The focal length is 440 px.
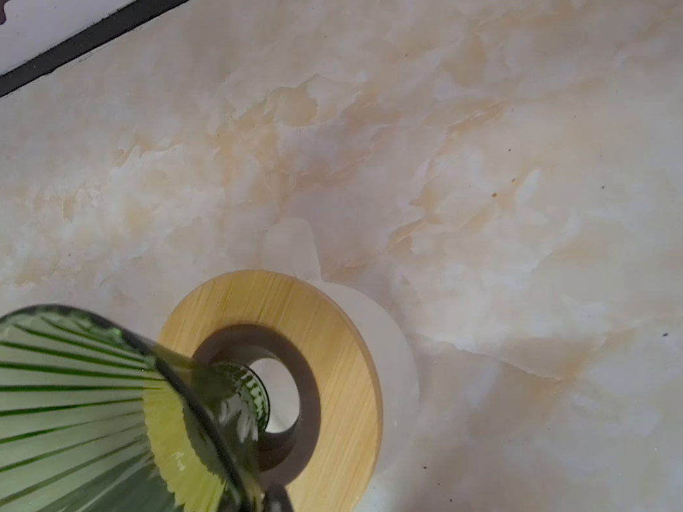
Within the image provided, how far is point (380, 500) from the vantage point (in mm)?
246

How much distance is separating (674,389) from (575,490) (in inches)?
2.35

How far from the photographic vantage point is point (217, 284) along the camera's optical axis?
0.17 metres

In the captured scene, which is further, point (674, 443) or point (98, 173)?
point (98, 173)

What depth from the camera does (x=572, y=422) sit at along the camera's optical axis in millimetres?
231

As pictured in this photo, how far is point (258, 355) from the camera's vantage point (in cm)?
16.8

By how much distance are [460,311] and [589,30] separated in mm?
144

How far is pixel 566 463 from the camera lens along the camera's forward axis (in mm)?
230

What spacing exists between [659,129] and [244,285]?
203 mm

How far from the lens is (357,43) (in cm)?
27.4

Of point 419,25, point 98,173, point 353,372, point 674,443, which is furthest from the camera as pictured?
point 98,173

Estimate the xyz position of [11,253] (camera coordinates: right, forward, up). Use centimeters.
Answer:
(-28.9, 33.2, 0.2)

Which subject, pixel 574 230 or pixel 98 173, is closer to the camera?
pixel 574 230

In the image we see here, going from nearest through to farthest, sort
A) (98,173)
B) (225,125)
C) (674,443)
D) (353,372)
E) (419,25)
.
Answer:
(353,372) → (674,443) → (419,25) → (225,125) → (98,173)

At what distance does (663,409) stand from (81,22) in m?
0.47

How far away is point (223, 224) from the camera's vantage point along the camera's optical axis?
28.4 cm

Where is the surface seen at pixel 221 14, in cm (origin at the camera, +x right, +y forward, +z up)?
(-8.7, 30.1, 16.1)

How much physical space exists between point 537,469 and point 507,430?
0.02m

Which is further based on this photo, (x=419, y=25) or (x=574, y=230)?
(x=419, y=25)

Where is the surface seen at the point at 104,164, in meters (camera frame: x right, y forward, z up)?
(-0.188, 0.315, 0.068)

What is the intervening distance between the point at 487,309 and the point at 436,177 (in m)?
0.07

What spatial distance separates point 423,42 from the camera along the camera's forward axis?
0.868ft

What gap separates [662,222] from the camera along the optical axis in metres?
0.23
